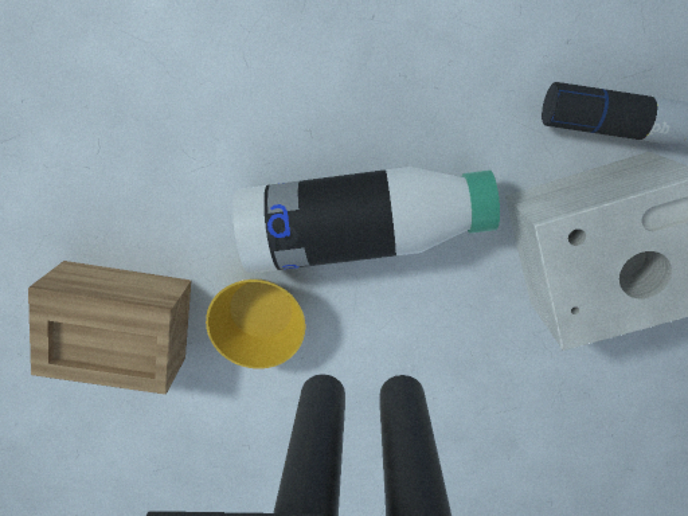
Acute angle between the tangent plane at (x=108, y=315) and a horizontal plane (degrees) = 0°
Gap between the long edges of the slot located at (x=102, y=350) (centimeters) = 2.6cm
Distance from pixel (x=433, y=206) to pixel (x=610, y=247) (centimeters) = 8.2cm
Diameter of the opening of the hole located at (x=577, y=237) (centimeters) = 0.8cm
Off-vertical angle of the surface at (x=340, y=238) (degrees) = 81°
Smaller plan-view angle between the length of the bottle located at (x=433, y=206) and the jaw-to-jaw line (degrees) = 7°
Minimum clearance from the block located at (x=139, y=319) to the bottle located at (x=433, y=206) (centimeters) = 4.2cm
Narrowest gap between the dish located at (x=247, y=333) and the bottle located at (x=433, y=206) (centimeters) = 0.4cm
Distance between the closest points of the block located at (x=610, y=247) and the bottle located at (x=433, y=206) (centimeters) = 1.1cm
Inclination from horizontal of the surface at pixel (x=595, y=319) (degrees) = 0°
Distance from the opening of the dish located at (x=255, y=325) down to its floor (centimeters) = 1.9cm
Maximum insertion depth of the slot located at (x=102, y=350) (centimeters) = 0.5cm
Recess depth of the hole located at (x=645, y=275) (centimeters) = 2.4cm
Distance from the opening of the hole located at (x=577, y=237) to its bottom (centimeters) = 1.1cm
